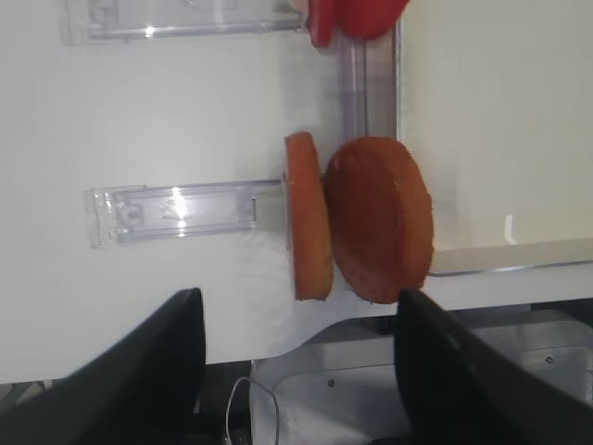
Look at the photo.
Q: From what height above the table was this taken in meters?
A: The lens's height over the table is 0.304 metres.
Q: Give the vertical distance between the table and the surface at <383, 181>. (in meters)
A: Relative to the table, the height of the surface at <383, 181> is 0.082 metres.
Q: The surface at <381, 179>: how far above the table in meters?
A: Relative to the table, the height of the surface at <381, 179> is 0.081 metres.
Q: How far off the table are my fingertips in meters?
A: The fingertips are 0.189 metres off the table.
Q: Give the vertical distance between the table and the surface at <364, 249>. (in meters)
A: The surface at <364, 249> is 0.061 metres above the table.
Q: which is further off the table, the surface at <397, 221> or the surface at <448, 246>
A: The one that's higher is the surface at <397, 221>.
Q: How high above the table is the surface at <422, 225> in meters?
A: The surface at <422, 225> is 0.094 metres above the table.
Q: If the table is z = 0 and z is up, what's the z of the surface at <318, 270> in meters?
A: Measured up from the table, the surface at <318, 270> is at 0.099 metres.
